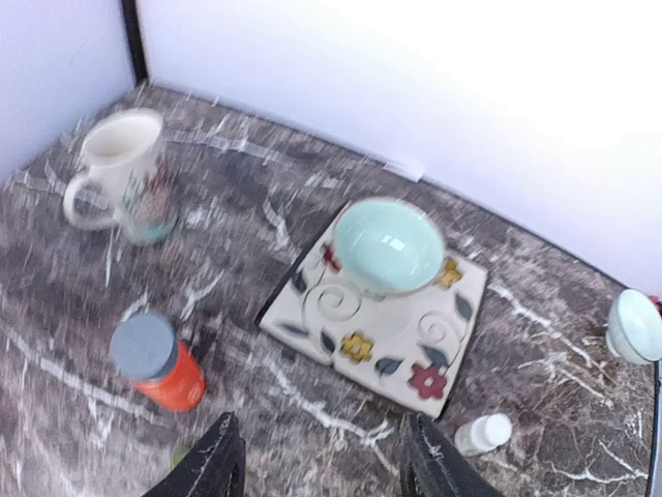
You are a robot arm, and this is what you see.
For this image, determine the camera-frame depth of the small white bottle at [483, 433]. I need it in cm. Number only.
25.7
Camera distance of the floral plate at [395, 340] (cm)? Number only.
35.6
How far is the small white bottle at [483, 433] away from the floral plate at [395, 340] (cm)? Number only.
13.4
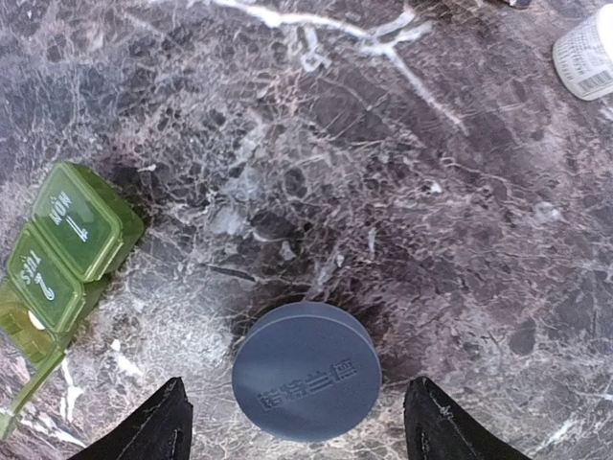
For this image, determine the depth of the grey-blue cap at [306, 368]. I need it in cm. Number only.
10.1
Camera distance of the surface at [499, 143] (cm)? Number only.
11.2
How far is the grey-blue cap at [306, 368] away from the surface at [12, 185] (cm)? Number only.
16.4
